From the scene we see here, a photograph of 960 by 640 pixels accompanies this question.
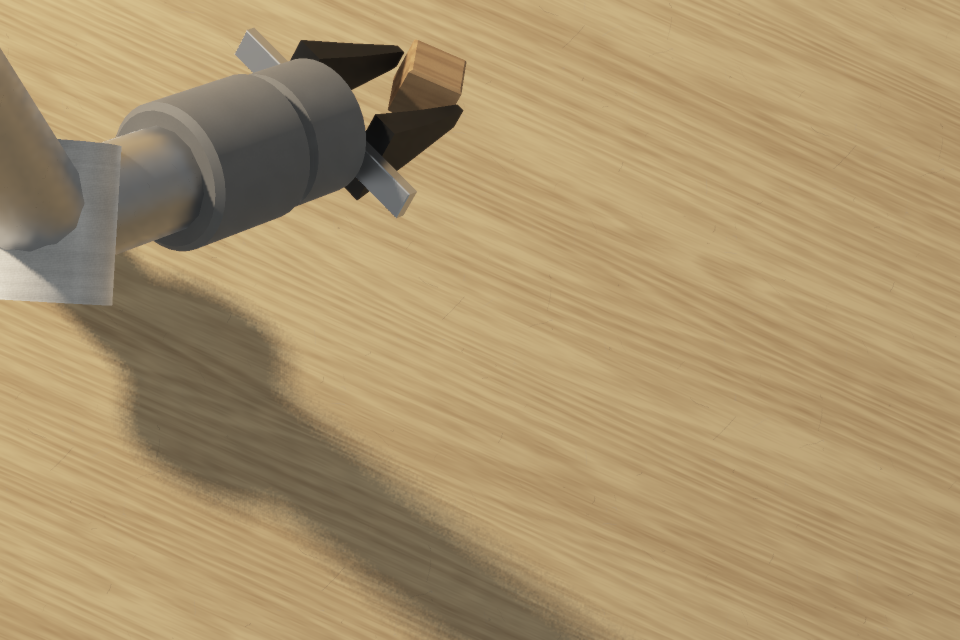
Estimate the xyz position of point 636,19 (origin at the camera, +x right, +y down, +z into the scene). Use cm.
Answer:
(8.8, -16.9, 175.4)

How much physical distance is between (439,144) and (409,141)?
37.0cm

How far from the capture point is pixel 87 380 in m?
1.75

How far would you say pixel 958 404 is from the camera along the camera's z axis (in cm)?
175.4

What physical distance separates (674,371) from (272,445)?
230 mm

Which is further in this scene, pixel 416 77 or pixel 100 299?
pixel 416 77

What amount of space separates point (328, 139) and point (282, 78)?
1.30 inches

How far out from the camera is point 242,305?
69.06 inches

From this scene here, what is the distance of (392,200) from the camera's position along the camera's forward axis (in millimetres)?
1362

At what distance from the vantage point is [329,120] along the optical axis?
1.34m

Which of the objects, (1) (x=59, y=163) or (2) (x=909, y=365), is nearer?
(1) (x=59, y=163)

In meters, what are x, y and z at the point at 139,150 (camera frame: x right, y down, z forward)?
(-0.139, -0.069, 1.273)

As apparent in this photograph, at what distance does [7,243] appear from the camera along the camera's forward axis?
3.992 ft

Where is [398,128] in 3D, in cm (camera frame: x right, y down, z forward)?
(-3.6, -8.4, 136.6)

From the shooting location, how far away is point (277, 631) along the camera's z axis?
175.5 cm

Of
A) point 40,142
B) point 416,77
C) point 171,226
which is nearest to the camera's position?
point 40,142

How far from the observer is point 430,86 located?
141.6 cm

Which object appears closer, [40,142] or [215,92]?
[40,142]

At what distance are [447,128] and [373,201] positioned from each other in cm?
33.8

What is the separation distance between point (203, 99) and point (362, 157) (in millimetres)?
89

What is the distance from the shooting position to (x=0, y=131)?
1.14 m

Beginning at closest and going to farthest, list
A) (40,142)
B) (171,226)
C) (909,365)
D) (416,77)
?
(40,142), (171,226), (416,77), (909,365)

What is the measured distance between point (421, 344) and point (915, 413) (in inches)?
11.03
